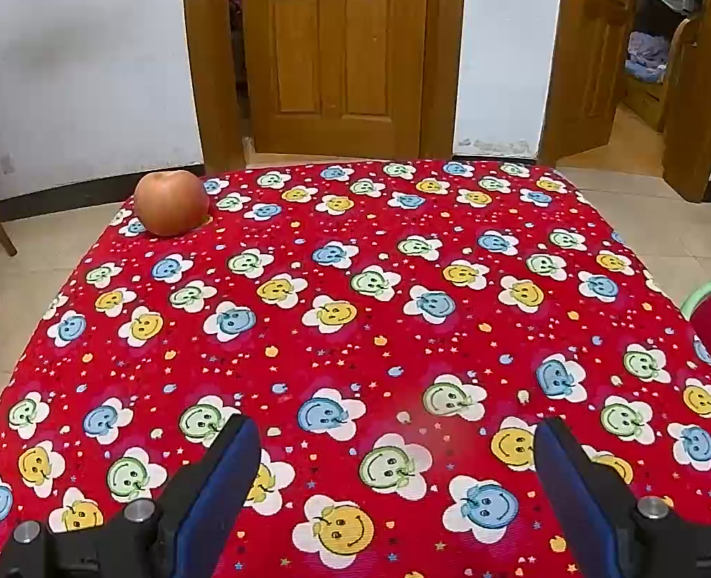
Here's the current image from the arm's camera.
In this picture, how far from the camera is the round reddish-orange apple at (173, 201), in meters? 0.387 m.
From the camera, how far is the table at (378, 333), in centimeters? 29.2 cm.
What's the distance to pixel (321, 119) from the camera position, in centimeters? 181.7 cm.
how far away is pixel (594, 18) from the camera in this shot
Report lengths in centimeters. 151.1 cm.
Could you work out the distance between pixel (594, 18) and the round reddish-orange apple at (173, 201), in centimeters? 205.1 cm.
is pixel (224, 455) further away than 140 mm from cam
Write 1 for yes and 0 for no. 0
